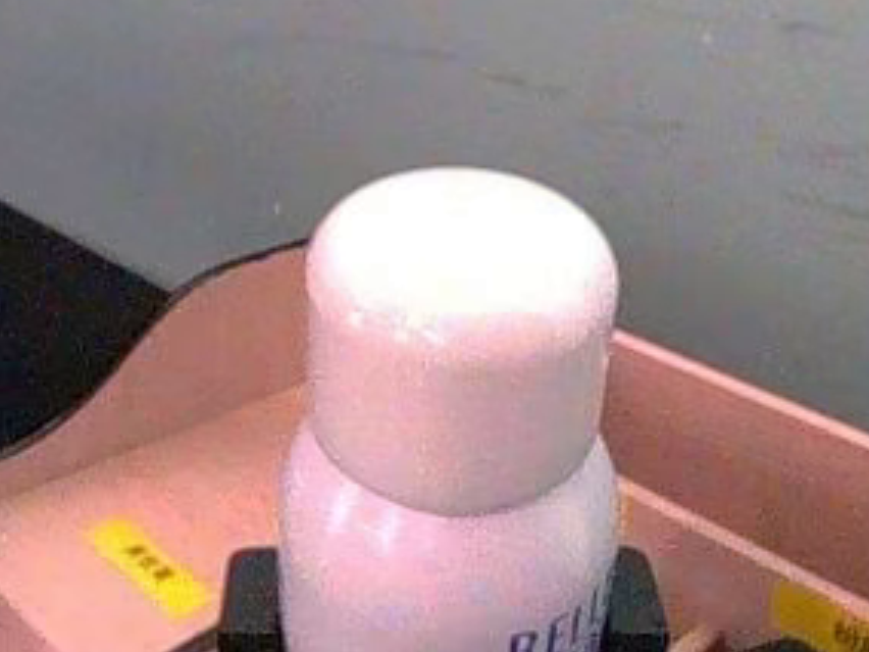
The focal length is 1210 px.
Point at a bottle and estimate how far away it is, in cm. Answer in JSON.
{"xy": [445, 482], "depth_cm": 12.1}
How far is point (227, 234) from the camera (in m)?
0.677
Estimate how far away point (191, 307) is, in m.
0.402
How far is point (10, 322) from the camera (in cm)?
67.5
